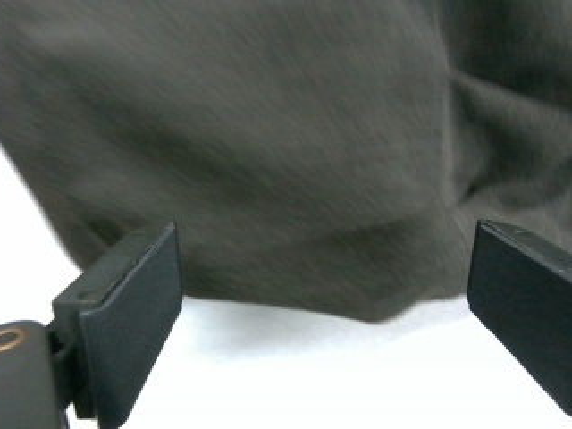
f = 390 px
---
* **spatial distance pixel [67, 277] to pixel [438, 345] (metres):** 0.174
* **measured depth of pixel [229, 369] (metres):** 0.164
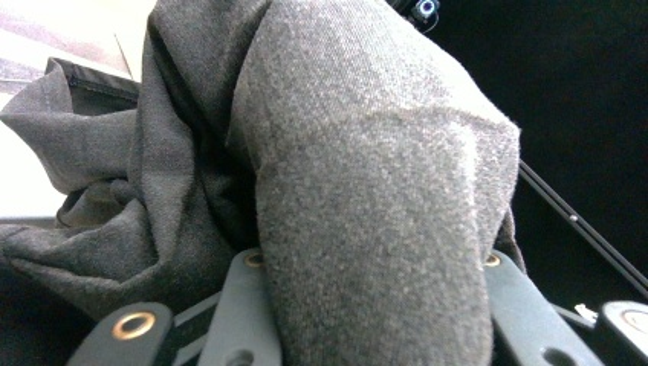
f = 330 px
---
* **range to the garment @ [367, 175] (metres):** 0.063
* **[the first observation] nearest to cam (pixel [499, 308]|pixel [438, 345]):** pixel [499, 308]
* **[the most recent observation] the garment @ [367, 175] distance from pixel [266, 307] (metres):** 0.035
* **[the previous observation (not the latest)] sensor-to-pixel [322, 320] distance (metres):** 0.182
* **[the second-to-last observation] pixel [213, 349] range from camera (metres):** 0.165
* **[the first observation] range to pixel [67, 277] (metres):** 0.160
